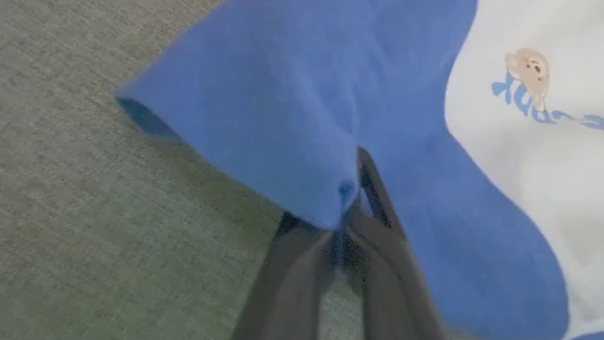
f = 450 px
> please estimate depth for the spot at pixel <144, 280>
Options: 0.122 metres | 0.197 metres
0.122 metres
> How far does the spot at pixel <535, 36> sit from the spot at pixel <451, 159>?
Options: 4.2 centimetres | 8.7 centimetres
8.7 centimetres
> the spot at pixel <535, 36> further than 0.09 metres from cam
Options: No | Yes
Yes
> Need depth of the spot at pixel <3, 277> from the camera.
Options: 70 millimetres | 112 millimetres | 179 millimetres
112 millimetres
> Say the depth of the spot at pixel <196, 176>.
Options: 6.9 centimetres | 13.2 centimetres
13.2 centimetres
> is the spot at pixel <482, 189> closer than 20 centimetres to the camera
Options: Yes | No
Yes
